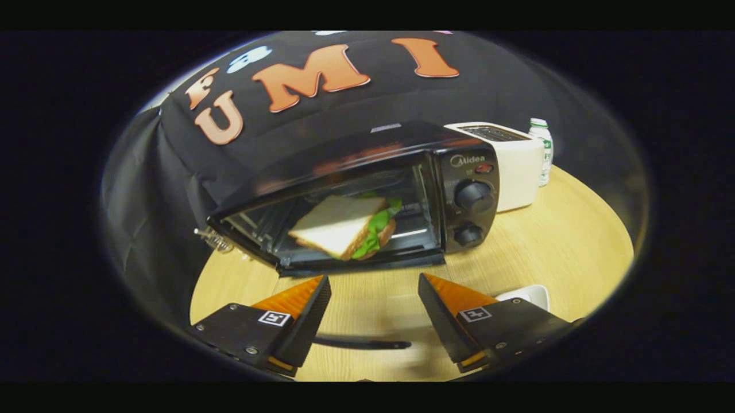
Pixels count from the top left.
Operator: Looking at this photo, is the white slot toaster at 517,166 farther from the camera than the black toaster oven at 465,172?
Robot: yes
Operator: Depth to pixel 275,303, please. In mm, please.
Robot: 95 mm
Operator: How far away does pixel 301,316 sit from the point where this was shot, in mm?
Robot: 84 mm
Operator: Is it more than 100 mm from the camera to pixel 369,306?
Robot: yes
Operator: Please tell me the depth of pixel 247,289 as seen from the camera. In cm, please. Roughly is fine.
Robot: 34 cm
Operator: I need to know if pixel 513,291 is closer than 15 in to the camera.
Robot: yes
